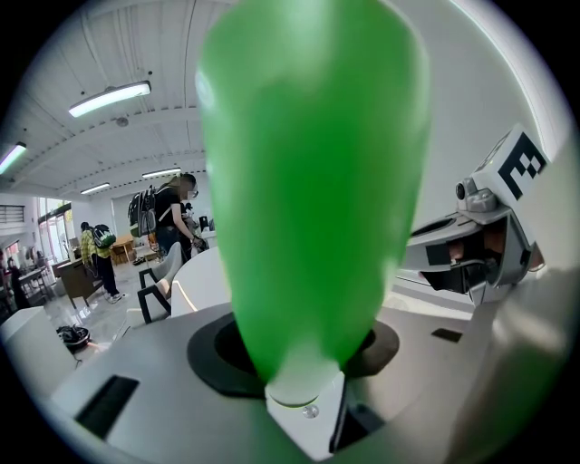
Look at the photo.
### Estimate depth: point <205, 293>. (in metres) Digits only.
0.606

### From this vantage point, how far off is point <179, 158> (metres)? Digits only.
3.008

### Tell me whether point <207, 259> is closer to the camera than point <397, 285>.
no

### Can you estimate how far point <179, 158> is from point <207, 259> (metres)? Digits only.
4.076

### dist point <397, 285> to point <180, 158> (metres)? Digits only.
4.997

